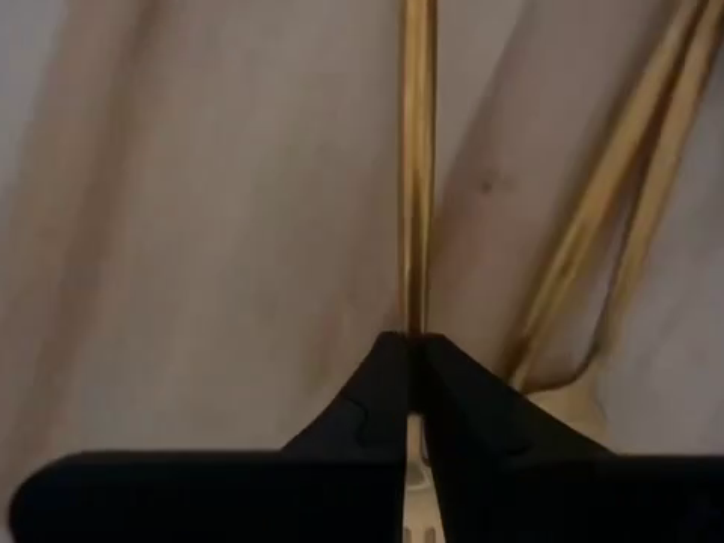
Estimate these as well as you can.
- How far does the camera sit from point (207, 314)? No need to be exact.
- 12 centimetres.
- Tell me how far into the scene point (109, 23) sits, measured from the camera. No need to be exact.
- 11 centimetres.
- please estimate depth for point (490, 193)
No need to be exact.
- 12 centimetres.
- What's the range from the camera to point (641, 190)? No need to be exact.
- 12 centimetres.
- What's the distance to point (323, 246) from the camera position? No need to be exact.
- 12 centimetres.
